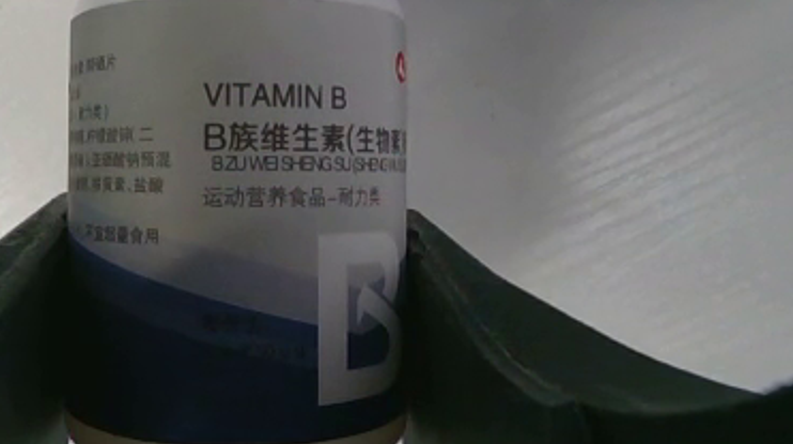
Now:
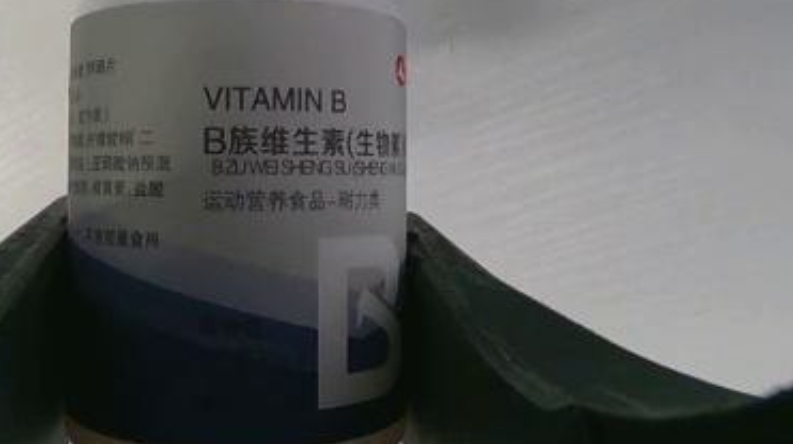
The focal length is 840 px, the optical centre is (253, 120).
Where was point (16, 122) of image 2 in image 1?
hidden
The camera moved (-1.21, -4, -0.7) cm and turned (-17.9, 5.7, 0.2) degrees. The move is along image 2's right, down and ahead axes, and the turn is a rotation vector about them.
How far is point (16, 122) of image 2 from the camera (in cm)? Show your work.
Match in image 1: hidden, so can't triangulate
Depth ≈ 21.0 cm
